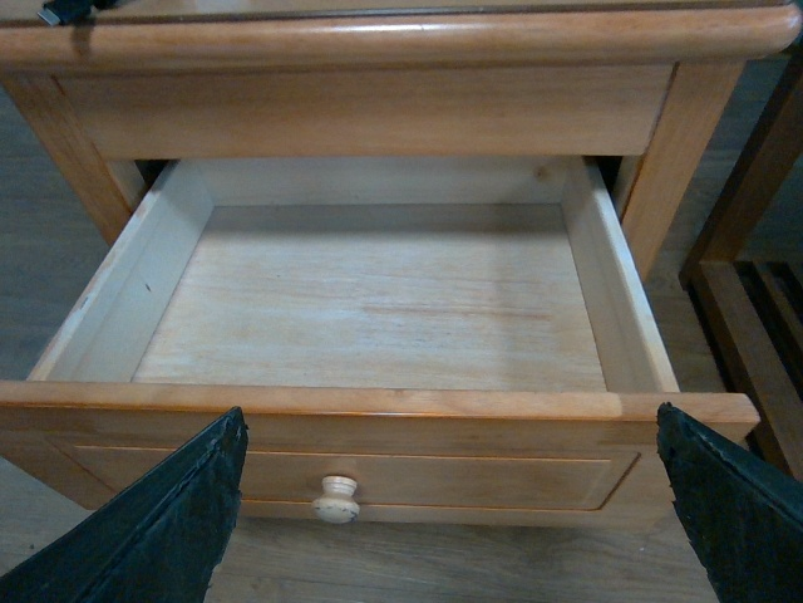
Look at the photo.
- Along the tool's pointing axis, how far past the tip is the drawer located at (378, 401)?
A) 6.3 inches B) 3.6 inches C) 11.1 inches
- B
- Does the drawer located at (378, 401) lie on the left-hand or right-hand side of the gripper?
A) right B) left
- B
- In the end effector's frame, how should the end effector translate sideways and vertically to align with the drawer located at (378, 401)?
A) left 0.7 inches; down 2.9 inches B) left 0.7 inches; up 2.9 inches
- A
